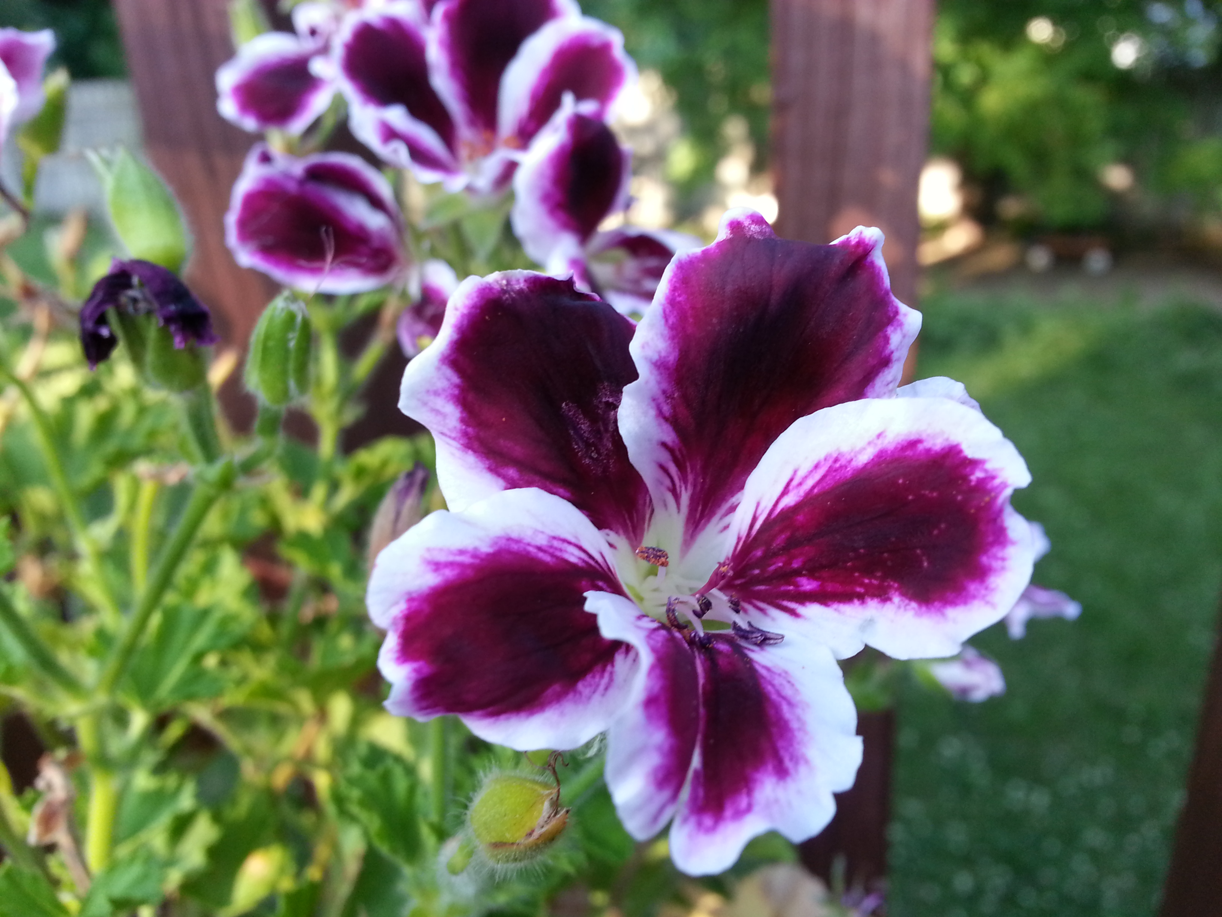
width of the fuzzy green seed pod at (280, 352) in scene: 0.6 cm
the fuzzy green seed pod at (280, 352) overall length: 1.2 cm
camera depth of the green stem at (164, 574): 15.6 cm
